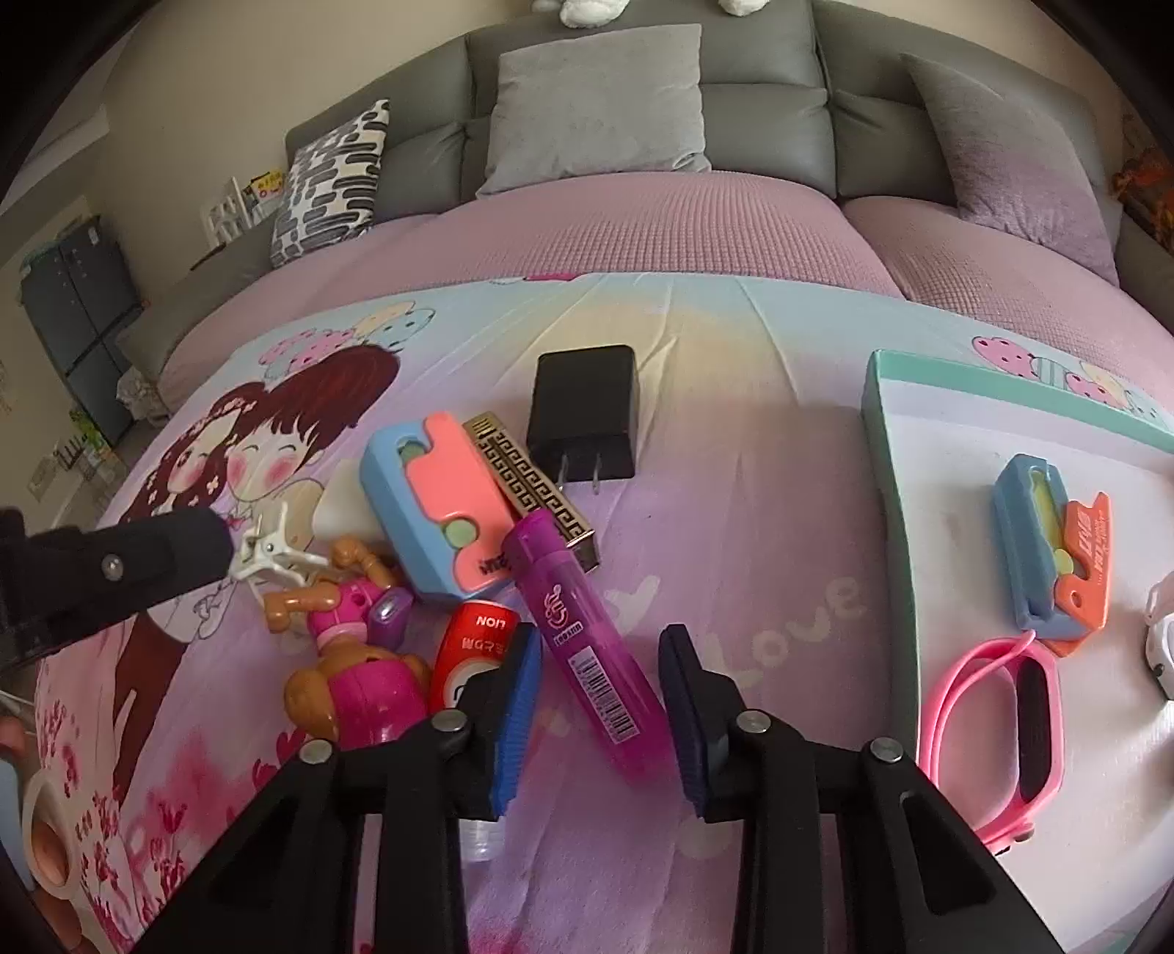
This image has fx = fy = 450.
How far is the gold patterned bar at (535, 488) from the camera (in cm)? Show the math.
Physical size: about 1.7 cm
Edge pixels: (512, 510), (549, 477)
Size in the image = sqrt((549 - 512)^2 + (510 - 477)^2) = 50 px
Depth = focal length * physical size / size in the image = 450 * 1.7 / 50 = 15.3 cm
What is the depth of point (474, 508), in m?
0.144
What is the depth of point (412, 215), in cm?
82.9
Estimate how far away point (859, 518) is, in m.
0.139
